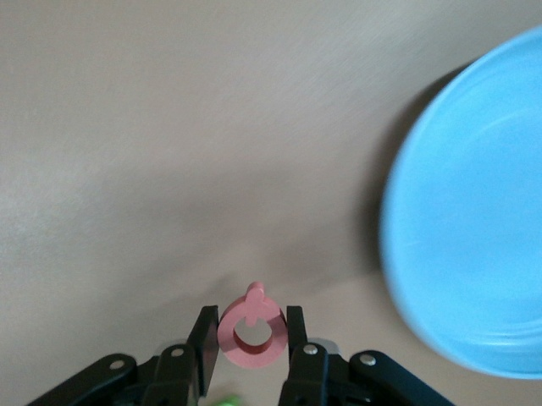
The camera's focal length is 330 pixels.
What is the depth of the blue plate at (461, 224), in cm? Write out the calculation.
Actual size ~ 16.6 cm
Edges: (461, 74), (461, 364)
Size in the image = 364 - 74 = 290 px
Depth = focal length * actual size / size in the image = 330 * 16.6 / 290 = 18.9 cm
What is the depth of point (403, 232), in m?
0.194
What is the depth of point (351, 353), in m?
0.218
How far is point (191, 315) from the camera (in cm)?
20.9
